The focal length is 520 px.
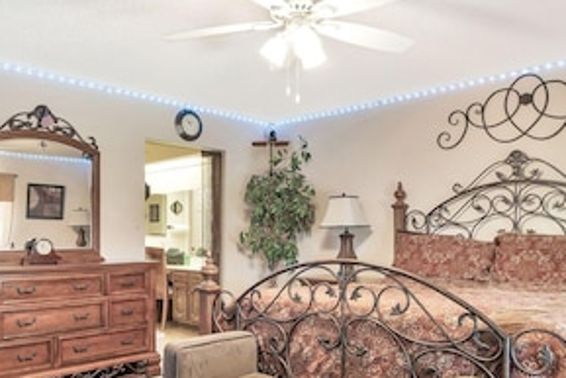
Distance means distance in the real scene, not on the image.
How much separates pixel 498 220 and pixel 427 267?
741mm

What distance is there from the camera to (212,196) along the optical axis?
19.1ft

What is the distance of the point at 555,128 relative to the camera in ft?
13.2

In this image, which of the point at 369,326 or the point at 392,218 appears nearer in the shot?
the point at 369,326

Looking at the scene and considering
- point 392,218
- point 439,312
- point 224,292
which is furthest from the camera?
point 392,218

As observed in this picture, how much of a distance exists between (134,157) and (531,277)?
3.50m

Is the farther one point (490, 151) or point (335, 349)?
point (490, 151)

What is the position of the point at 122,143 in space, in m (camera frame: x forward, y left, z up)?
(4.84, 1.47, 0.38)

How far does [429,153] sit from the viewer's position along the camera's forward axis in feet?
15.6

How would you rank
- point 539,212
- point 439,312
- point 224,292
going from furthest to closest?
point 539,212 > point 224,292 > point 439,312

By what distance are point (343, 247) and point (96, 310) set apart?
2334 millimetres

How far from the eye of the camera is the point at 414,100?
4957 millimetres

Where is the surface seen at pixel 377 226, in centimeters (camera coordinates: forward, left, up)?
(513, -93, -40)

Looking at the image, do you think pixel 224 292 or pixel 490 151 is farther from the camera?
pixel 490 151

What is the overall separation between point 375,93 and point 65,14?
2.75m

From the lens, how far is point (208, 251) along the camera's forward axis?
6.04m

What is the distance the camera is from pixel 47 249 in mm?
4199

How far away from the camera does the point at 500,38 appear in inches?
138

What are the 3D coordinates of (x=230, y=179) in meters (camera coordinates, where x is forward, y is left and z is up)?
(5.77, 0.58, 0.07)

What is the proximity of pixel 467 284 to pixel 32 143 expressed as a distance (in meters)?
3.54

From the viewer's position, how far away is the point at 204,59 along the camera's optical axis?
157 inches

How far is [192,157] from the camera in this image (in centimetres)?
712

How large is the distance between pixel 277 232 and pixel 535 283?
2854mm
